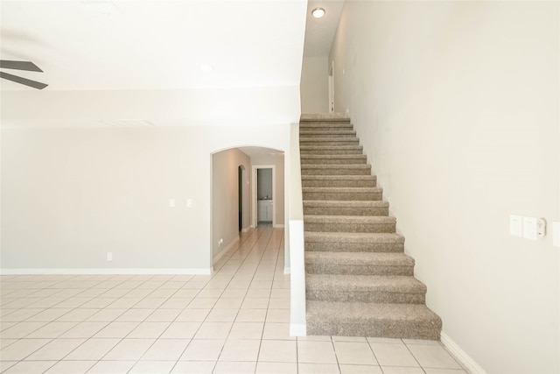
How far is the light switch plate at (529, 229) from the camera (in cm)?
134.9
